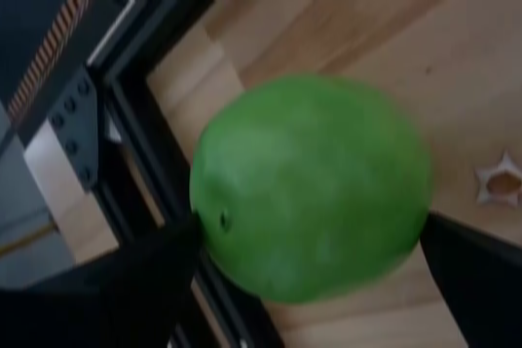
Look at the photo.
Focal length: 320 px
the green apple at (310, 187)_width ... 7.4 cm
